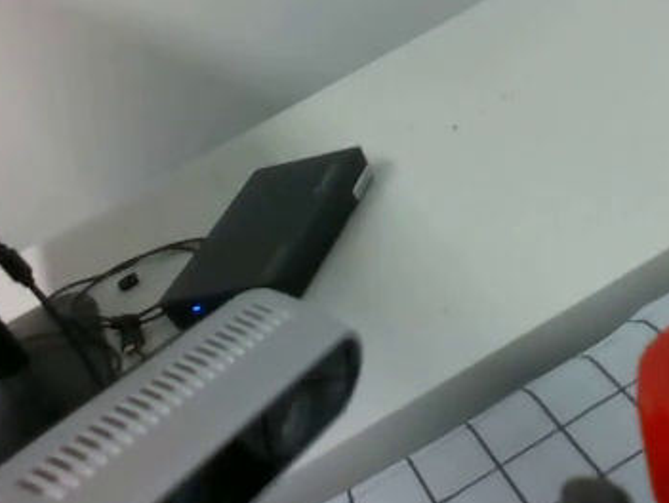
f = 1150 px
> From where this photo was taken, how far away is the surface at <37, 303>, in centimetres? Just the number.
102.9
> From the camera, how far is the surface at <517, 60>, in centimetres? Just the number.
104.2
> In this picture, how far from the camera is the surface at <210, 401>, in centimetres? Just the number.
19.4
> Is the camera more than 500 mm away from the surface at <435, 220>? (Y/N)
Y
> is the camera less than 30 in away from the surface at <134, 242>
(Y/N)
N
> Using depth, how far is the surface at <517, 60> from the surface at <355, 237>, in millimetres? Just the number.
266
